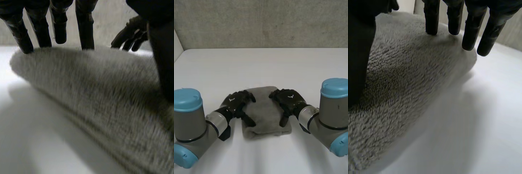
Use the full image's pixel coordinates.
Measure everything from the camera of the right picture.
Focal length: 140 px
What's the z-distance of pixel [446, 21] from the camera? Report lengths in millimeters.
Roughly 745 mm.
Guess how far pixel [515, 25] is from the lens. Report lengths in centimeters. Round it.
Roughly 56 cm.
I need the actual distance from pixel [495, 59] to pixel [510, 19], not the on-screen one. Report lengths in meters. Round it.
Roughly 0.25 m.
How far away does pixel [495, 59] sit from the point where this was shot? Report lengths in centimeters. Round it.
Roughly 44 cm.
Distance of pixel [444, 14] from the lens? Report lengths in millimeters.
Roughly 745 mm.
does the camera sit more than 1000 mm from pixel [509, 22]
No.
